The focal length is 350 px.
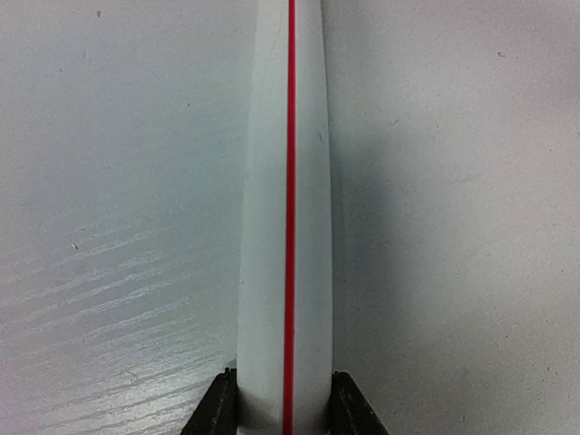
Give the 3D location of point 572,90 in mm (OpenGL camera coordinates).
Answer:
(158, 70, -143)

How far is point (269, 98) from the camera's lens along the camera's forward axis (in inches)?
4.56

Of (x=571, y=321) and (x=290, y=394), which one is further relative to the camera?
(x=571, y=321)

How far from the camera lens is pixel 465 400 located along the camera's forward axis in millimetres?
96

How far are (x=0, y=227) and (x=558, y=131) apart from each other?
0.239 metres

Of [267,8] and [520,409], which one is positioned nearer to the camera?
[520,409]

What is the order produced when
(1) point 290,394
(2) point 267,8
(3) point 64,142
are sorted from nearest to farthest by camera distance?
(1) point 290,394, (3) point 64,142, (2) point 267,8

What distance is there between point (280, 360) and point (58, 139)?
4.18 inches

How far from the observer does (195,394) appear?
0.296ft

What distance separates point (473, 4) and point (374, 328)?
175 millimetres

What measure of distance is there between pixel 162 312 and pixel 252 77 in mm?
85

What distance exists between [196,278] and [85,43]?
11.0cm

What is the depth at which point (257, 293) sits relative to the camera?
0.321 feet

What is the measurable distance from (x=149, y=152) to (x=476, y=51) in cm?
15.0

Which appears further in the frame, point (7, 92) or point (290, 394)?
point (7, 92)

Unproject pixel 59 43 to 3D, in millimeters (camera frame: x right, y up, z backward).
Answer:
(-100, 76, -117)

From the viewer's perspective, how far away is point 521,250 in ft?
0.370

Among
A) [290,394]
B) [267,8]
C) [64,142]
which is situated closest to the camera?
[290,394]

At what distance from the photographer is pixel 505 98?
132 millimetres

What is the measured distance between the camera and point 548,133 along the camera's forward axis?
130 millimetres

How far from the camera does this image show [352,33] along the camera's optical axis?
131 millimetres

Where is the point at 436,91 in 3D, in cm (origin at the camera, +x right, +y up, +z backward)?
(5.9, 5.0, -12.7)

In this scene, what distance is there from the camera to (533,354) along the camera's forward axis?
10.2 centimetres
